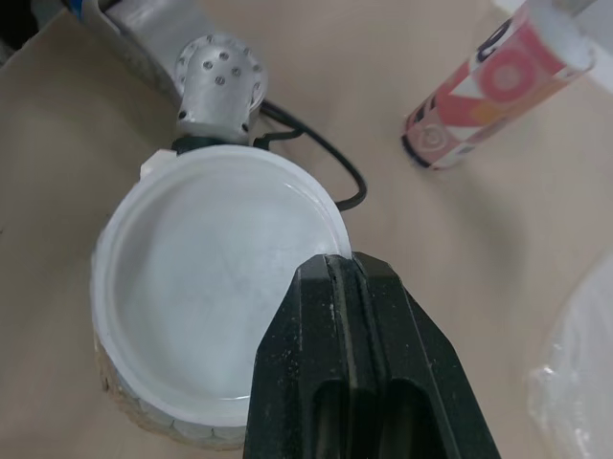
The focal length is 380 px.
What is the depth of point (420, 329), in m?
0.065
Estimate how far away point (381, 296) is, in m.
0.069
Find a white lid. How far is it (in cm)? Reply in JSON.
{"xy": [203, 246], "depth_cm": 10.6}
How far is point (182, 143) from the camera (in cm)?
22.3
